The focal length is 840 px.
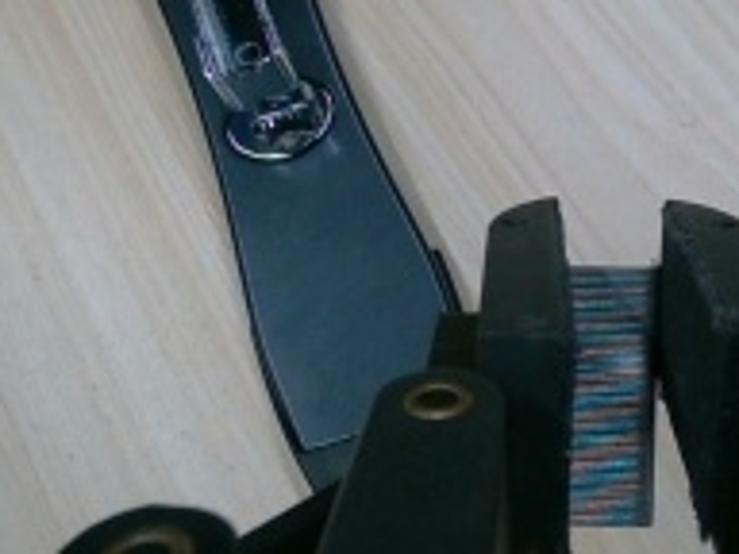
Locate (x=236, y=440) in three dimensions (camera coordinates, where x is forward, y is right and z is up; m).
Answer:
(0.222, -0.031, -0.040)

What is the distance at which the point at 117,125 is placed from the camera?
0.251 meters

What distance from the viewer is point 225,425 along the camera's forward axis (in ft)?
0.733

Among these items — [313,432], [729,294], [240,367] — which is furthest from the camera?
[240,367]

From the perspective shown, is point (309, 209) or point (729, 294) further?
point (309, 209)

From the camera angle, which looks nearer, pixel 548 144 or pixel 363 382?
pixel 363 382

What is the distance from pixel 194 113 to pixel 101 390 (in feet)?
0.257

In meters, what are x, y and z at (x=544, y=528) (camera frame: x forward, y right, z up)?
(0.080, 0.017, -0.024)

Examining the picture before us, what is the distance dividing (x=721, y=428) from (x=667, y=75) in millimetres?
177

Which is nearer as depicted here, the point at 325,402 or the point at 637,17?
the point at 325,402

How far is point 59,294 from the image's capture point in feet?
0.787

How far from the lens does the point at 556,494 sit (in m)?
0.079

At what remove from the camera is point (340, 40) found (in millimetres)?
246

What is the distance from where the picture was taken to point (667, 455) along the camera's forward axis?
0.201 meters

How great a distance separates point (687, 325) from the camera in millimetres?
85

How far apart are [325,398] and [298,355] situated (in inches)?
0.49

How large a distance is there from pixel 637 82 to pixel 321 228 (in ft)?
0.321

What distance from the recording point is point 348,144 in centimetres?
22.1

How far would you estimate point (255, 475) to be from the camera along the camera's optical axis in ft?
0.717

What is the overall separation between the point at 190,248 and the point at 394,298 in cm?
6.2

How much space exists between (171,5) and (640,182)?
5.46 inches

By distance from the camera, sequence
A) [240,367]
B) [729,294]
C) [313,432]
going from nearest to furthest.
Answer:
[729,294], [313,432], [240,367]

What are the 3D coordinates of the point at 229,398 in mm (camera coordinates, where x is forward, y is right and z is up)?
(225, -34, -30)
